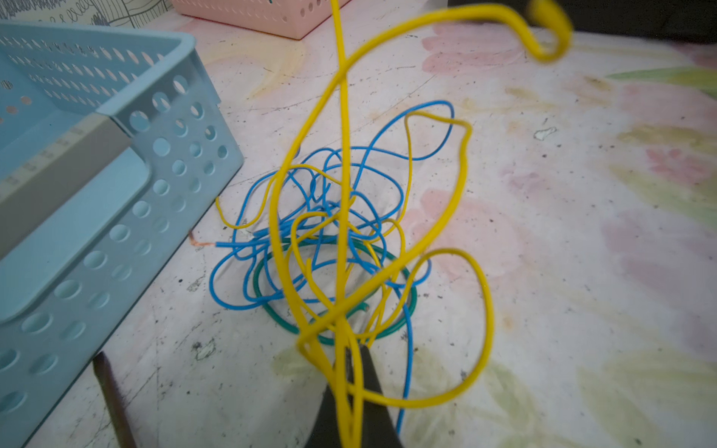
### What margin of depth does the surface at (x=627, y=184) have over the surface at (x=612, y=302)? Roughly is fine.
around 3 centimetres

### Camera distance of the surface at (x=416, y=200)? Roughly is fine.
around 17 centimetres

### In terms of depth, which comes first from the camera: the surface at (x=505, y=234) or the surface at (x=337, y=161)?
the surface at (x=505, y=234)

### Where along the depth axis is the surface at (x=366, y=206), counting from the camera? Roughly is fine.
around 17 centimetres

